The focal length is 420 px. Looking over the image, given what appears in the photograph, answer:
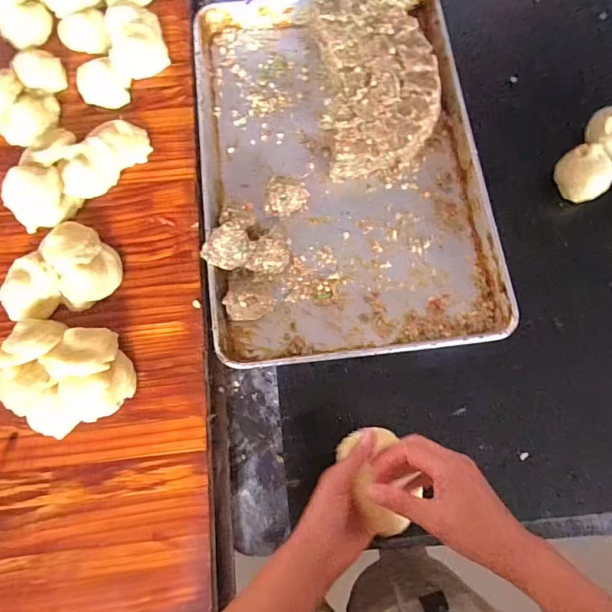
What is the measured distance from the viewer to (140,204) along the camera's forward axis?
0.609 metres

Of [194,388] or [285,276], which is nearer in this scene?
[194,388]

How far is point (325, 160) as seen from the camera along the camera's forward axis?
0.666m

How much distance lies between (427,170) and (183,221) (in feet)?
1.255

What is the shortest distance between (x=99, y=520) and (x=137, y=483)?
0.059m

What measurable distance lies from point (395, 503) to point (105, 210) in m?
0.539

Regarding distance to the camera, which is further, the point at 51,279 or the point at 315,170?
the point at 315,170

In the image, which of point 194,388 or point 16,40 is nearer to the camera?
point 194,388

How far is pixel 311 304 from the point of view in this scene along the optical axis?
604 millimetres

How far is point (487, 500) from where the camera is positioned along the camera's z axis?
1.152 ft

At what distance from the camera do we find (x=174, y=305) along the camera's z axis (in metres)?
0.569

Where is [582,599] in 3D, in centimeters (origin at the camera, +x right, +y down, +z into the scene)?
(21.0, 22.3, 31.8)

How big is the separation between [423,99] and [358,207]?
18.3 cm

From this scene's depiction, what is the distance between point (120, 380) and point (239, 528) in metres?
0.248

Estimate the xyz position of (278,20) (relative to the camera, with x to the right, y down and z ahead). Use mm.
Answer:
(-47, -493, 724)

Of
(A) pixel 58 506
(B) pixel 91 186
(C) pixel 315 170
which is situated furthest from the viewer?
(C) pixel 315 170

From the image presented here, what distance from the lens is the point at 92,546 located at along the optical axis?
49.4cm

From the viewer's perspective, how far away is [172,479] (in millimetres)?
513

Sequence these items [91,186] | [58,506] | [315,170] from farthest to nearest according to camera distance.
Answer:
1. [315,170]
2. [91,186]
3. [58,506]

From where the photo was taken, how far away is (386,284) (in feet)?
2.017

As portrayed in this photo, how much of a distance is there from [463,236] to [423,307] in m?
0.131

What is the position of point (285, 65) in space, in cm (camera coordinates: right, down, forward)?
(-3.4, -40.8, 70.9)

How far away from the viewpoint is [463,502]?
1.149 ft
